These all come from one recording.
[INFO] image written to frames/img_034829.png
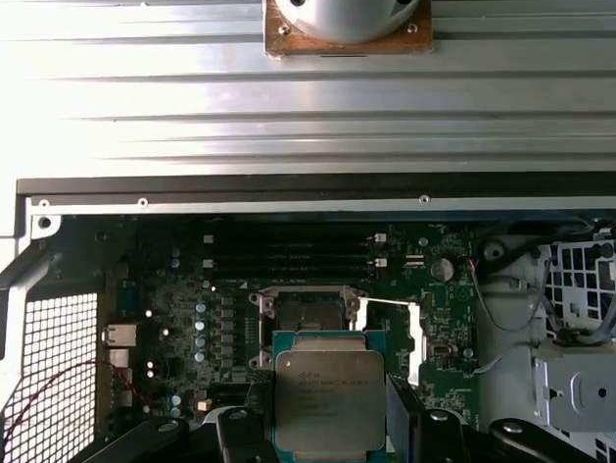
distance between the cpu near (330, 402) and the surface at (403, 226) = 21.3 cm
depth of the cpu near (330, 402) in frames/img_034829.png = 14.8 cm
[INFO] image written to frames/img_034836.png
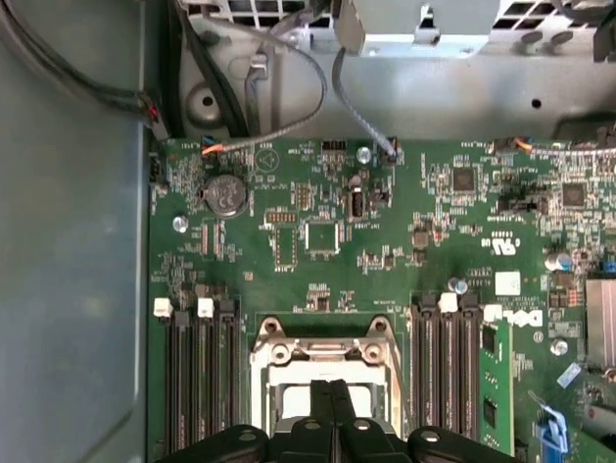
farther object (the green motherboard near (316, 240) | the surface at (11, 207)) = The green motherboard near (316, 240)
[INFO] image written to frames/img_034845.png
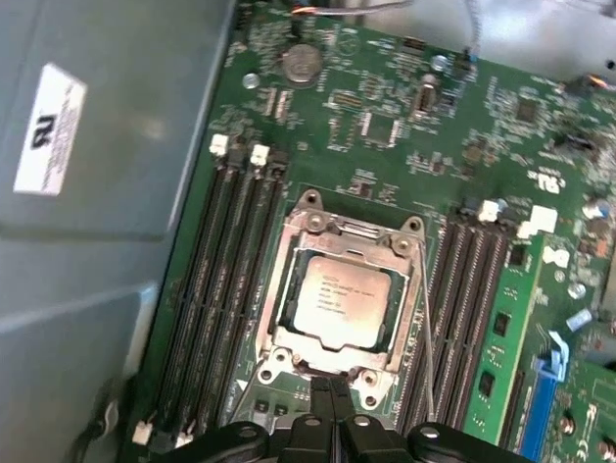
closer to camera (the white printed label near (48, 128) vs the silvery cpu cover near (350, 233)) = The white printed label
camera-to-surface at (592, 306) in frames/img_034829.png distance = 27.9 cm
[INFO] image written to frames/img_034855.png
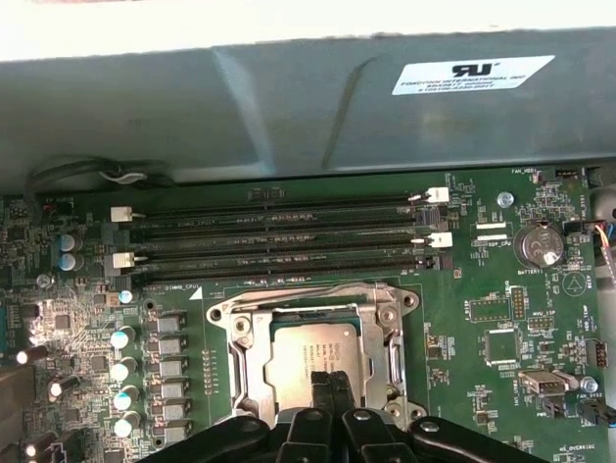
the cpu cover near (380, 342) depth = 18.0 cm
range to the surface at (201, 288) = 18.6 cm
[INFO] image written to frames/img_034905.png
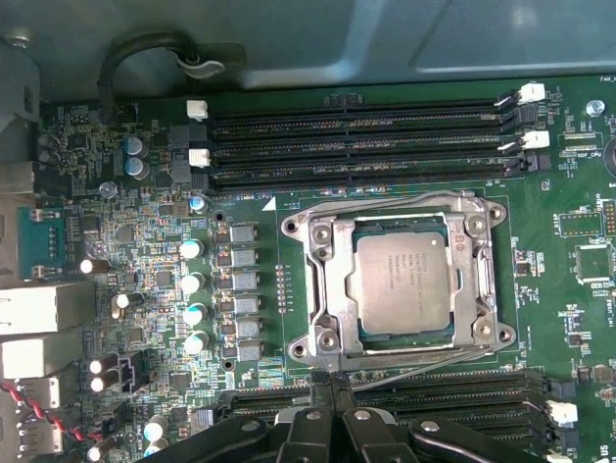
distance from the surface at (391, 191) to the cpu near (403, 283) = 4.1 cm
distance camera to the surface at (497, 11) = 13.0 cm
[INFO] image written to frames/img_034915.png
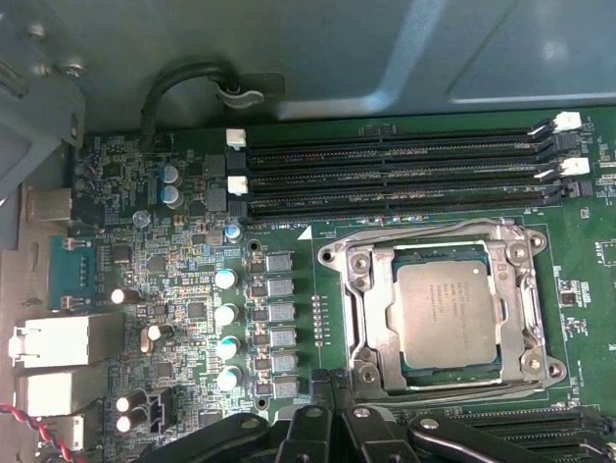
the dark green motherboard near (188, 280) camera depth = 16.8 cm
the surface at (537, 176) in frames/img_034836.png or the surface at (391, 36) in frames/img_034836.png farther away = The surface at (537, 176) in frames/img_034836.png
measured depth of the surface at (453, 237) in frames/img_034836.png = 19.8 cm
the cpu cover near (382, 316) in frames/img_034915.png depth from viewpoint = 16.0 cm
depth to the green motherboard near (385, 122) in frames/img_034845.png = 20.4 cm
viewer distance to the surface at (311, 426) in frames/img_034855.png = 10.3 cm
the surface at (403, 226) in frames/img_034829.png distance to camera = 33.5 cm
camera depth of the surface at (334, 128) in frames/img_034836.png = 21.3 cm
